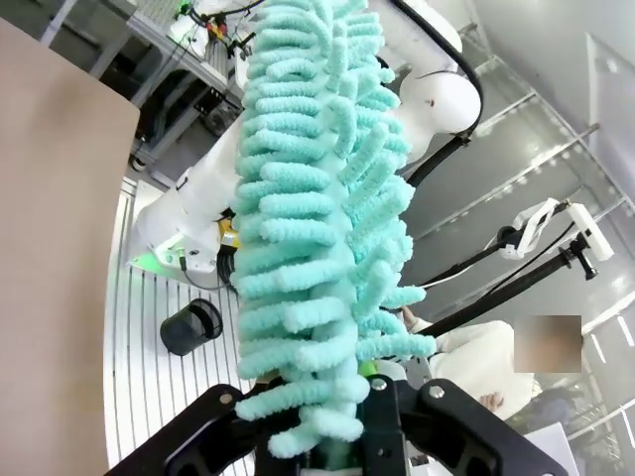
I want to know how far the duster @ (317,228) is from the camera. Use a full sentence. The distance from the camera to the duster @ (317,228) is 10.0 centimetres.
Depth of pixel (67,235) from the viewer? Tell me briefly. The camera's distance to pixel (67,235) comes out to 43.9 centimetres.
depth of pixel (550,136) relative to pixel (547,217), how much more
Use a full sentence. Along the viewing axis, pixel (550,136) lies beyond pixel (547,217) by 91.1 centimetres.
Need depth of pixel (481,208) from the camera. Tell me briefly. Pixel (481,208) lies at roughly 216.5 centimetres from the camera.
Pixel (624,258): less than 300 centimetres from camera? Yes
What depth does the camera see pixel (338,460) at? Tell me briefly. Measured from the camera, pixel (338,460) is 8.8 centimetres away.
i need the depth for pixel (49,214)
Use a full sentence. The estimated depth of pixel (49,214) from the camera is 42.3 centimetres.
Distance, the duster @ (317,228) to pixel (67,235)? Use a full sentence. The vector from the duster @ (317,228) to pixel (67,235) has a length of 51.1 centimetres.
